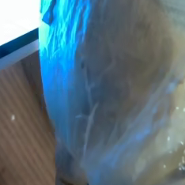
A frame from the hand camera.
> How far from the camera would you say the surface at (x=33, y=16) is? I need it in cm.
16.4 cm
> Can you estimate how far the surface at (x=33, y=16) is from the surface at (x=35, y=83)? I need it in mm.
130 mm
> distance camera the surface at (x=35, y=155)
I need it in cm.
28.0 cm
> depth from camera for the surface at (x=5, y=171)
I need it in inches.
9.7 in
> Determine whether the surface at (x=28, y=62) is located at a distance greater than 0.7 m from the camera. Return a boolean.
False
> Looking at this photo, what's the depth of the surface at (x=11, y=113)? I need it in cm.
25.6 cm
